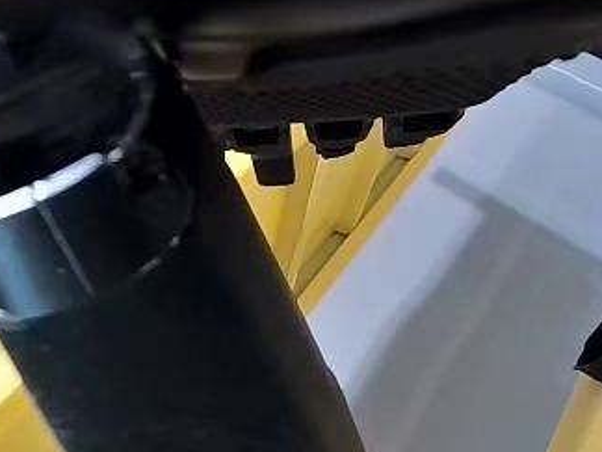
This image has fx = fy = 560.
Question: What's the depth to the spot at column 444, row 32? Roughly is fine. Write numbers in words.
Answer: Six centimetres.

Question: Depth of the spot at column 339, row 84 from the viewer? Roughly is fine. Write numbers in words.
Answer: Seven centimetres.

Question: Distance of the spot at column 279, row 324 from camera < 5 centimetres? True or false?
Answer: False.

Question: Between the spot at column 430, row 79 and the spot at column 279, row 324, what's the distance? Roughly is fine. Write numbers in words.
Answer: Three centimetres.

